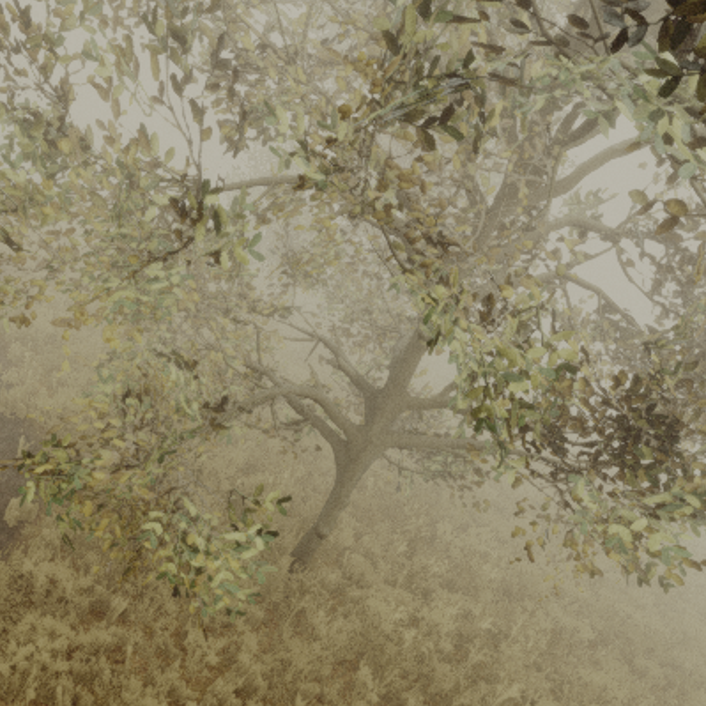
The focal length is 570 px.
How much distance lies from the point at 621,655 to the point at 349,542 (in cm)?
533

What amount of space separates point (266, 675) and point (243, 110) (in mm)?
5209

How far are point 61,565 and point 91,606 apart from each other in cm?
70

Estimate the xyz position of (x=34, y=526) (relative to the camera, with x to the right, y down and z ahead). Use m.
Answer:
(-3.62, 1.98, 5.98)

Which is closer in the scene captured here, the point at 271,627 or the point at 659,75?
the point at 659,75

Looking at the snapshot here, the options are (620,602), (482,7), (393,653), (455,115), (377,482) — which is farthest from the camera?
(620,602)

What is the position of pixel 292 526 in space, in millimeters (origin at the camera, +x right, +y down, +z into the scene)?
(-850, 2414, 7561)

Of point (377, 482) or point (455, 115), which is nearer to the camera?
point (455, 115)

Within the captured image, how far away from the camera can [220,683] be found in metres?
5.03

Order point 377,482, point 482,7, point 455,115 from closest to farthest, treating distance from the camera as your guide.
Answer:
point 455,115, point 482,7, point 377,482

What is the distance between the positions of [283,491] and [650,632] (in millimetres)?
7936

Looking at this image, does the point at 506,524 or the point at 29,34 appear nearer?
the point at 29,34

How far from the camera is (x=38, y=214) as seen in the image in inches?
181

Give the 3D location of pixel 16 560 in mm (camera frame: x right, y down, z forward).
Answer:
(-3155, 1947, 4902)

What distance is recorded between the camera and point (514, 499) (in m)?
12.7

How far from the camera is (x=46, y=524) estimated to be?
5803mm

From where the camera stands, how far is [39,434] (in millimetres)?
7544

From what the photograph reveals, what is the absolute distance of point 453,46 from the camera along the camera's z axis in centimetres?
404

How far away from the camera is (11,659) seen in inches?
167

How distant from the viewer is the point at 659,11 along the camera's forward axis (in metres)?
5.34

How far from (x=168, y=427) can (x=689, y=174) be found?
4.70m

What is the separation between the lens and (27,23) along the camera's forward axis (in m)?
3.86

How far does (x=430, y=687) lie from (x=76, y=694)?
380 cm
